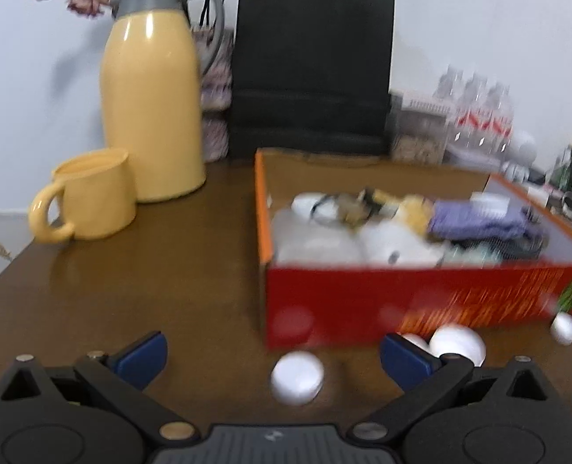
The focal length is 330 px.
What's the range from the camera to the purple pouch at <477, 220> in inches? 10.2 inches
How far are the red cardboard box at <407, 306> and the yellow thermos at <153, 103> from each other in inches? 13.8 inches
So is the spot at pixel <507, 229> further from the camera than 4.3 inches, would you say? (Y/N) Y
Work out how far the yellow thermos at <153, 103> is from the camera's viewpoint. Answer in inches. 14.0 inches
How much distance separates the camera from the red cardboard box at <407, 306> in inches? 7.5 inches
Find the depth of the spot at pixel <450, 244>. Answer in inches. 10.5 inches
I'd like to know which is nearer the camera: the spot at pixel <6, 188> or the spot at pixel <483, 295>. the spot at pixel <483, 295>
